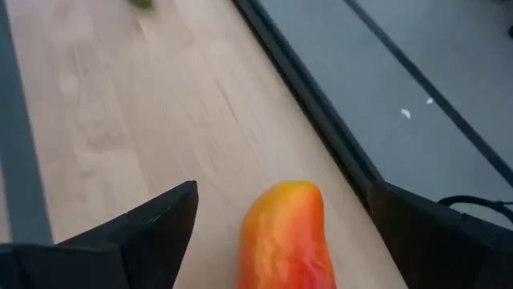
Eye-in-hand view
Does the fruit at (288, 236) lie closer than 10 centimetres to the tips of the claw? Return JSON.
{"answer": true}

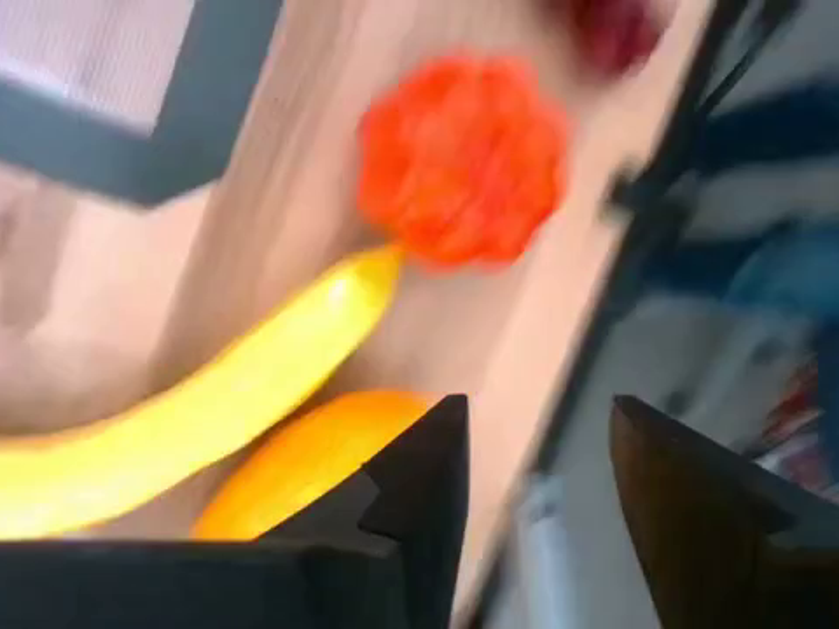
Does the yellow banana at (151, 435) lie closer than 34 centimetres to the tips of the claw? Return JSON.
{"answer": true}

